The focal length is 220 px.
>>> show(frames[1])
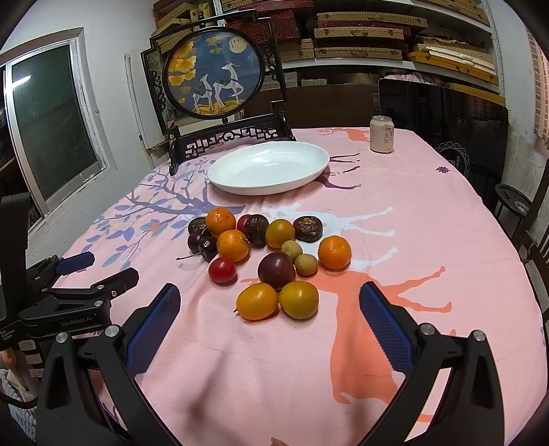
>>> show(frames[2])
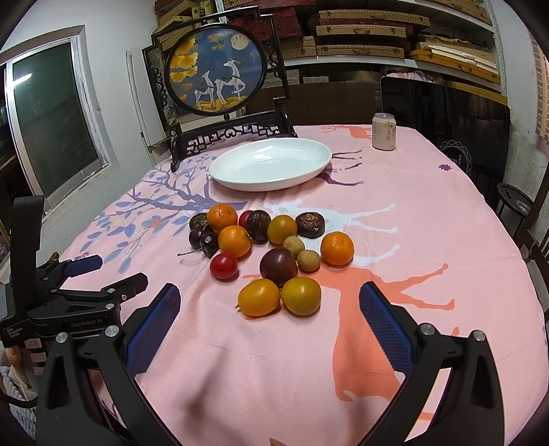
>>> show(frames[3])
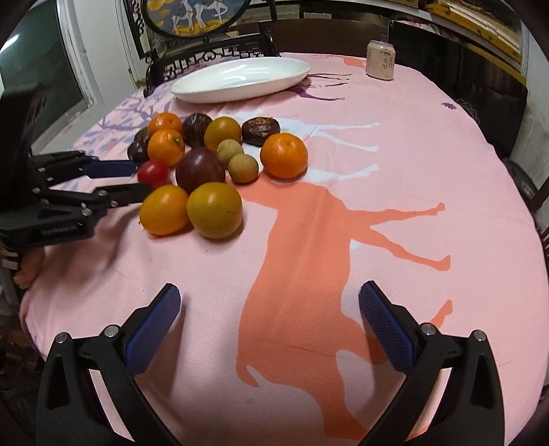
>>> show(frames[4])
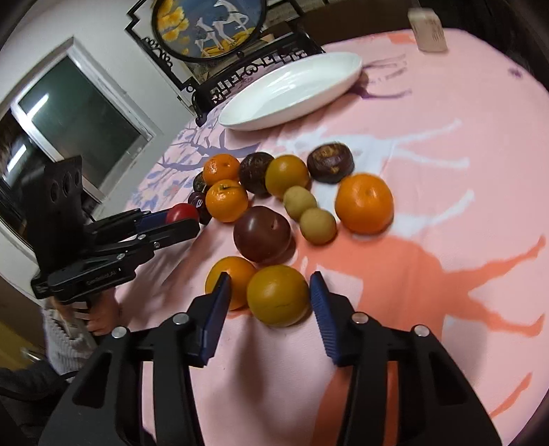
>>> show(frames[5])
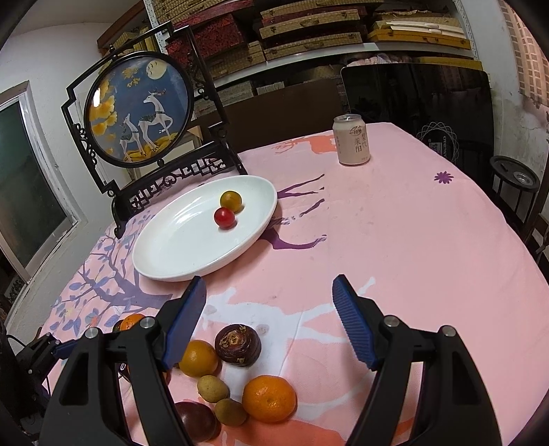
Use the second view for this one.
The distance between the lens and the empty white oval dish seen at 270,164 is nineteen inches.
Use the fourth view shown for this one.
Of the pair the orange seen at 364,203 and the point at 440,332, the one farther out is the orange seen at 364,203.
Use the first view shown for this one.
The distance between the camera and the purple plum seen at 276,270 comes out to eight inches.
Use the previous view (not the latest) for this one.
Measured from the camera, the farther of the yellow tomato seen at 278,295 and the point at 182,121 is the point at 182,121.
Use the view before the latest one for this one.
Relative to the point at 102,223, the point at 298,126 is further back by three inches.
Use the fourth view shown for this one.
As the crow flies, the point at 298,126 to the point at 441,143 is seven inches.
